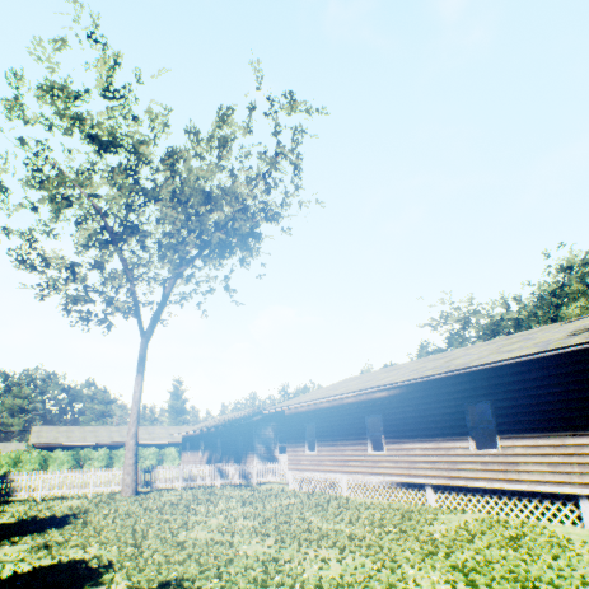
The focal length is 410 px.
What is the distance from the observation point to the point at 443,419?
46.6 ft

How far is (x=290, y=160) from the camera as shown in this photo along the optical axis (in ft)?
77.7

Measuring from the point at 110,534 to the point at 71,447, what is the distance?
41.9 metres

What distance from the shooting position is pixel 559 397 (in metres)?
11.2

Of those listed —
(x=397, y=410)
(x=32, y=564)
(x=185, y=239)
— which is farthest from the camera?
(x=185, y=239)

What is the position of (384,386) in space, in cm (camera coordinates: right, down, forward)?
(335, 353, 1517)

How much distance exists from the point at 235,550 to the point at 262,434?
23.2 m

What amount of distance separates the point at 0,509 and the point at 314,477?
14.1 meters

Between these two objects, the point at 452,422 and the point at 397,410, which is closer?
the point at 452,422

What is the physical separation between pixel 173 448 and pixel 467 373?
145ft

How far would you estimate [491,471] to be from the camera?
487 inches

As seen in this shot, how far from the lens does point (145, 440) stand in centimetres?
4779

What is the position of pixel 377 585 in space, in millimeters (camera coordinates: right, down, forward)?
(1351, 4805, 6285)

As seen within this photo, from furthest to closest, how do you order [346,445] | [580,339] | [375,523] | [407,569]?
[346,445] > [375,523] > [580,339] > [407,569]

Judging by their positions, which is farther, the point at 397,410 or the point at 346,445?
the point at 346,445

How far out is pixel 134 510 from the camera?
14.4 metres

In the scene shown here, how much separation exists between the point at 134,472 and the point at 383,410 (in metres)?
13.7

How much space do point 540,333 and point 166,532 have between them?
1387 cm

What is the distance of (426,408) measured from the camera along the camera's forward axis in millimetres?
14882

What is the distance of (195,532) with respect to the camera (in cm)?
1065

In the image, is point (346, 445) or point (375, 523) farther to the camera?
point (346, 445)

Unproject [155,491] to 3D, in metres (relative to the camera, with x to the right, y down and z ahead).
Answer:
(-7.98, 11.39, 21.86)

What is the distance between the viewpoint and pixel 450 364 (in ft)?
47.2
